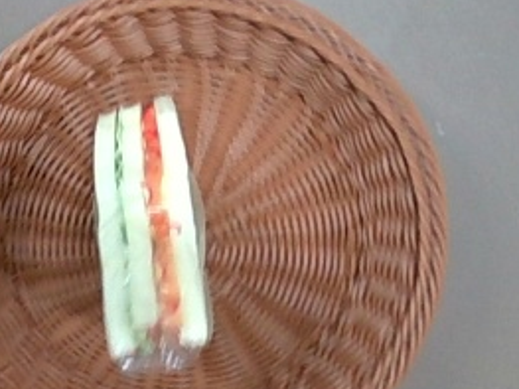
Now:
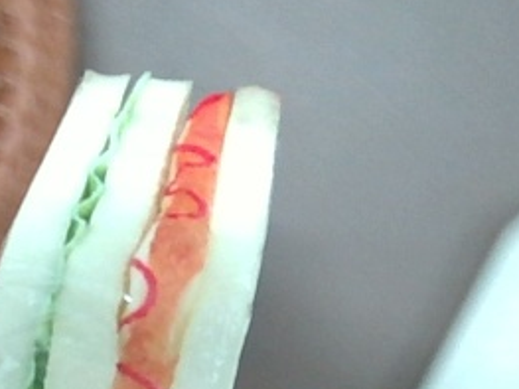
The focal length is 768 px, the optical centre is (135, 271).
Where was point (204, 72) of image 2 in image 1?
[504, 261]
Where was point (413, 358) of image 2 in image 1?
out of view
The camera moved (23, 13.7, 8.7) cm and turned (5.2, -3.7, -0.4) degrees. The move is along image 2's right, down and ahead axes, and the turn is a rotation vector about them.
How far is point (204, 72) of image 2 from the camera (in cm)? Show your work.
Same point in image 1: (504, 261)
Lens distortion: small
Corrected for the turn = (504, 261) rotated by (-5.2, 3.7, 0.4) degrees = (568, 335)
Shift in x = 568 - 204 = 364 px
Pixels from centre = 568 - 135 = 433 px
Depth = (focal length * move right - pixels from centre * move ahead) / shift = (768 * 23 - 433 * 8.7) / 364 = (17664 - 3767.1) / 364 = 13896.9 / 364 = 38.2 cm
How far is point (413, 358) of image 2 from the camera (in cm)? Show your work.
Same point in image 1: out of view, so can't triangulate
Estimated depth: about 39.0 cm
